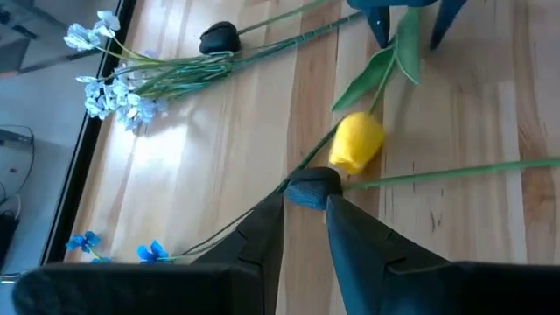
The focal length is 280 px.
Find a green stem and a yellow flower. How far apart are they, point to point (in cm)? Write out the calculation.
Green stem: pixel (506, 166), depth ≈ 18.8 cm
Yellow flower: pixel (360, 135), depth ≈ 20.6 cm
Offset in the image plane ≈ 9.5 cm
Depth offset = 20.6 − 18.8 = 1.8 cm
Total distance = √(offset in the image plane² + depth offset²) = √(9.5² + 1.8²) = 9.7 cm
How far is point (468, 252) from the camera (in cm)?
18.5
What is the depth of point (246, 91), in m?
0.311
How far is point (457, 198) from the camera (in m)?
0.196
